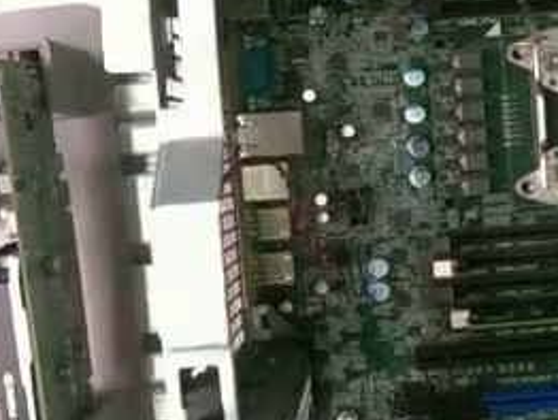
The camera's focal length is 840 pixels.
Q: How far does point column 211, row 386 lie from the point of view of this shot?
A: ~21.0 centimeters.
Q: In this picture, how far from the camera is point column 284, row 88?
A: ~34.9 centimeters.
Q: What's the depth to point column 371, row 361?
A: ~35.6 centimeters.
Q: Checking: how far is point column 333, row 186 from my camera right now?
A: ~35.0 centimeters.
